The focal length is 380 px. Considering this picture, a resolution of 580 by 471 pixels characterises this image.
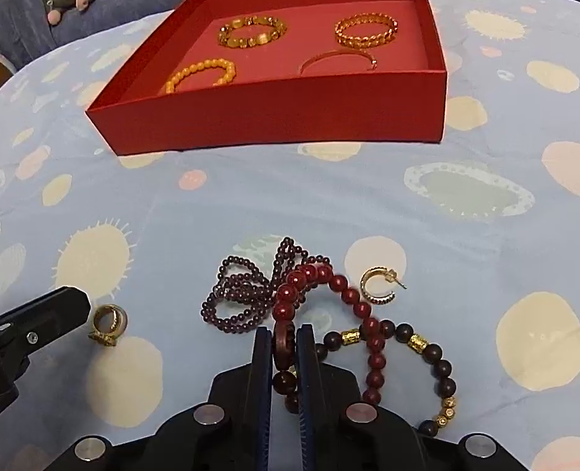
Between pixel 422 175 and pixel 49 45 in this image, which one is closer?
pixel 422 175

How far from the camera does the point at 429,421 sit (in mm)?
131

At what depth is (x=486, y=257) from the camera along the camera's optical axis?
0.167 metres

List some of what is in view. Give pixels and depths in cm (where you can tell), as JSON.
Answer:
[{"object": "dark bead bracelet", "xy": [431, 361]}, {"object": "red bead bracelet", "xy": [314, 284]}, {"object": "purple bead strand", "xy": [242, 296]}, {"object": "spotted blue cloth", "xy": [561, 232], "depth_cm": 16.3}, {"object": "small gold hoop earring", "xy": [376, 286]}, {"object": "gold ring", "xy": [108, 322]}]

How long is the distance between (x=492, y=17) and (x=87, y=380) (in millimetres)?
443

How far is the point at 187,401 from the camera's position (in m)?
0.160

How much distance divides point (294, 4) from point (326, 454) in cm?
42.6

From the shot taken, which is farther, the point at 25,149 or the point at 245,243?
the point at 25,149

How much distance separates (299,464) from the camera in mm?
135

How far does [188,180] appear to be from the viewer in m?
0.242

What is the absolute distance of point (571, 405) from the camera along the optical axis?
117 millimetres

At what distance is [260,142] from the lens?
0.243m

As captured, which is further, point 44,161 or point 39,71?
point 39,71

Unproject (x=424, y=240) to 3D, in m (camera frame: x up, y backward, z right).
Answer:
(-0.002, -0.180, 0.066)

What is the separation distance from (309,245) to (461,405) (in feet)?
0.347

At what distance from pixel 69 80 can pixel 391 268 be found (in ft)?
1.562

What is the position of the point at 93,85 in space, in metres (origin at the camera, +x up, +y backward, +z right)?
(0.177, -0.382, -0.228)

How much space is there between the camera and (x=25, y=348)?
12.3cm
